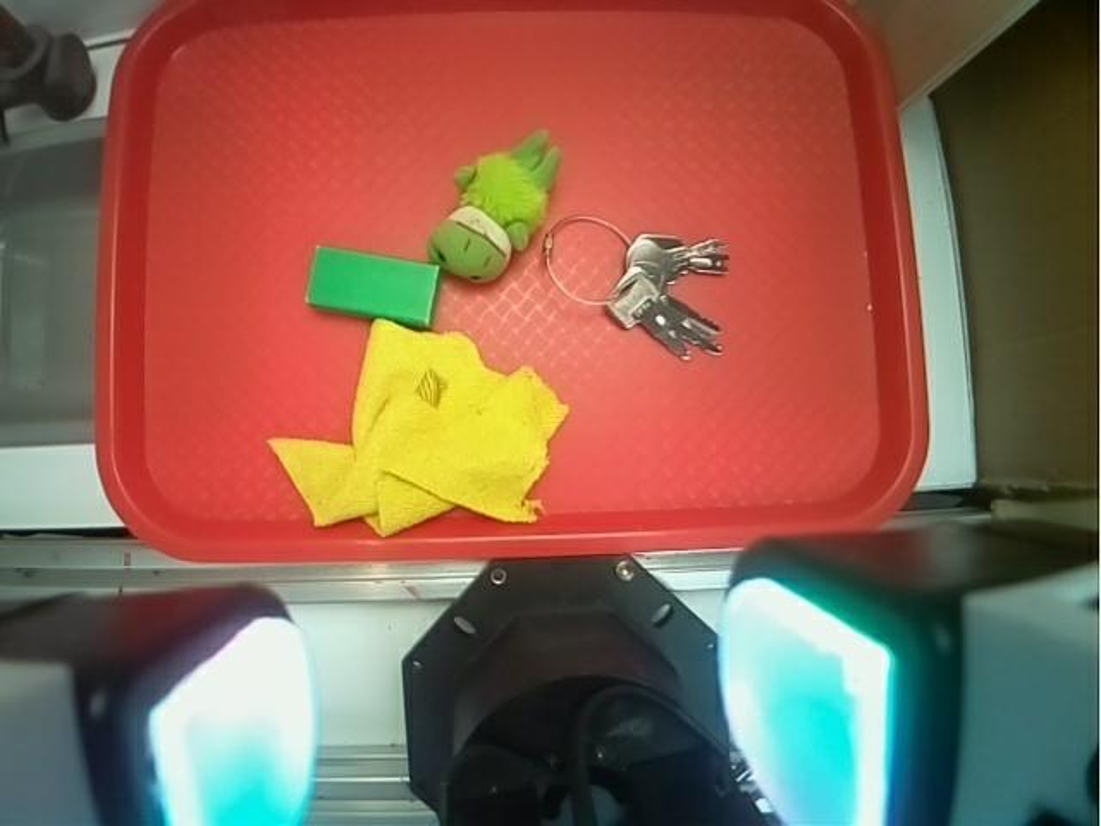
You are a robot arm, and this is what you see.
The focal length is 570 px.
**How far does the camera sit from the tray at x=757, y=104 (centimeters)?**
29.0 centimeters

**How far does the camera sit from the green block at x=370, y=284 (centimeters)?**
26.5 centimeters

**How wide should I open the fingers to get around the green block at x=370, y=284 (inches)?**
1.2 inches

